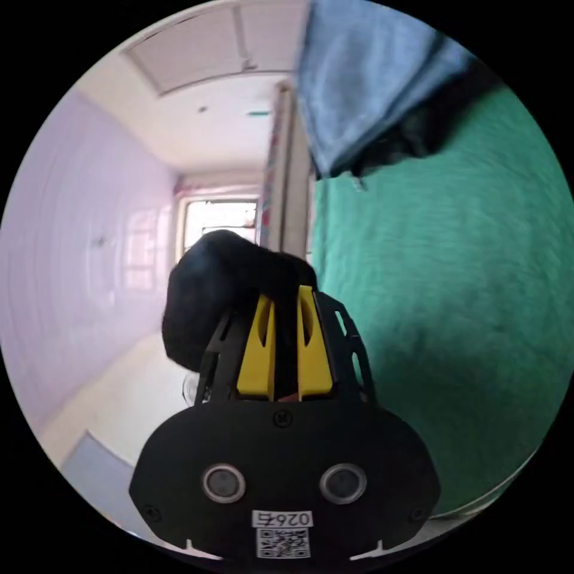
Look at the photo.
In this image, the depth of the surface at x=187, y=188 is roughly nine feet.
